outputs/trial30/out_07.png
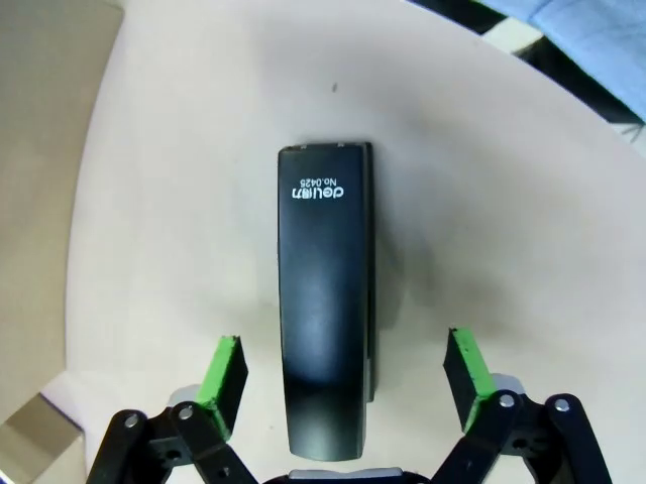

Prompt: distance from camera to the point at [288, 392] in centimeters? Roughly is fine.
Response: Depth: 13 centimetres.

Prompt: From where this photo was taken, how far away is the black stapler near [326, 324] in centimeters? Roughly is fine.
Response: 12 centimetres from the camera.

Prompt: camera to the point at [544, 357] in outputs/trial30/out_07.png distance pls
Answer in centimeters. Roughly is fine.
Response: Maybe 15 centimetres.

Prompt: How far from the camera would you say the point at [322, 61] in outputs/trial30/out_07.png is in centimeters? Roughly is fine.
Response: Its depth is about 13 centimetres.

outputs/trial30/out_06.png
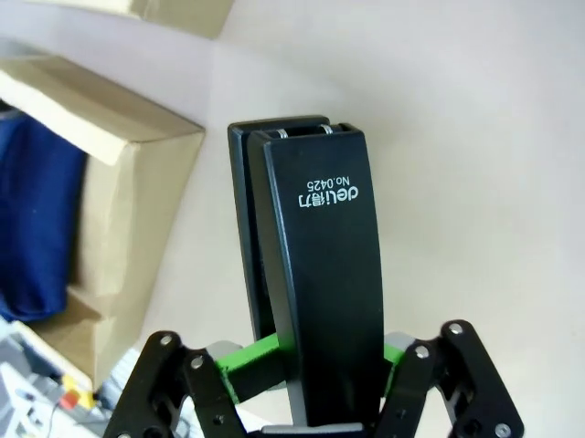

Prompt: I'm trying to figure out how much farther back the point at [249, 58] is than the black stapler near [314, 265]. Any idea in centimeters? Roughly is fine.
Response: Depth difference is 11 centimetres.

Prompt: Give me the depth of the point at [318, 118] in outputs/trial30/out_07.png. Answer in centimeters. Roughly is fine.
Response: It's roughly 14 centimetres from the lens.

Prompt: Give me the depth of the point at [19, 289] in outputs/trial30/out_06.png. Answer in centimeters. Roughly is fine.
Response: Maybe 22 centimetres.

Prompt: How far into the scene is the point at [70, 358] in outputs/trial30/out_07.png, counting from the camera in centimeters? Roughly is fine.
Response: About 20 centimetres.

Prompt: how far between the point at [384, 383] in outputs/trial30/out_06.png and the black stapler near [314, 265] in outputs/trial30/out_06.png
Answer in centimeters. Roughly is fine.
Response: Close to 5 centimetres.

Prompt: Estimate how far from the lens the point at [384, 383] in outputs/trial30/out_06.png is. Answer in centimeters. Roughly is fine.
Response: 11 centimetres or so.

